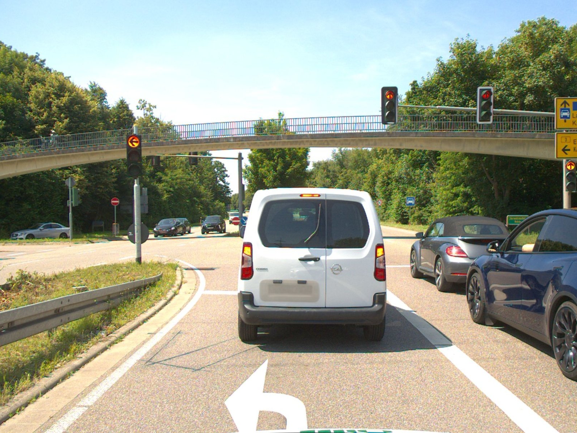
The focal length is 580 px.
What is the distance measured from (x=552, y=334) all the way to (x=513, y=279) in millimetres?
1201

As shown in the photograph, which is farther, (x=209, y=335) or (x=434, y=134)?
(x=434, y=134)

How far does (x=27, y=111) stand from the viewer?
58109mm

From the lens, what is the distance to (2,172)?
1782 inches

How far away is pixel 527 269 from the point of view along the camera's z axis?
6.65 meters

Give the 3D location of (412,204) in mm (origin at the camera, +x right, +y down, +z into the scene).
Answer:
(11865, -1111, 55521)

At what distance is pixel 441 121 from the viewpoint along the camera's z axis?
1534 inches

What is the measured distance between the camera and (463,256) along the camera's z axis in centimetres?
1126

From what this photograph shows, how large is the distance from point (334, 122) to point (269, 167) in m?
11.9

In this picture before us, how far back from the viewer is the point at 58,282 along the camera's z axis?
40.0ft

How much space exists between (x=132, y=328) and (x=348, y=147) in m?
31.4

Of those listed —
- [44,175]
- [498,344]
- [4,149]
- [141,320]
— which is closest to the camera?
[498,344]

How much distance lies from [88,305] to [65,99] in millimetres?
55549

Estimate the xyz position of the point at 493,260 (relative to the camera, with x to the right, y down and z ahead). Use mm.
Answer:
(2842, 577, 7961)

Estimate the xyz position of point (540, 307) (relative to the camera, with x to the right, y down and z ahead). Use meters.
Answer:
(2.76, 0.95, 6.26)

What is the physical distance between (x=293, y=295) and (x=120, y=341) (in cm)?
217

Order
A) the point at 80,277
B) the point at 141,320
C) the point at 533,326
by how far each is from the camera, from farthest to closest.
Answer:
1. the point at 80,277
2. the point at 141,320
3. the point at 533,326

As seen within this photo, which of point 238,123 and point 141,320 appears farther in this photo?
point 238,123

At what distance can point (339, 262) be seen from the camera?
657cm

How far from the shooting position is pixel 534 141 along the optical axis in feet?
110

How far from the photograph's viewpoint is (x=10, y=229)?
1976 inches

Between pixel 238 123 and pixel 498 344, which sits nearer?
pixel 498 344

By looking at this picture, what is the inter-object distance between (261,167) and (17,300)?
40.2 metres
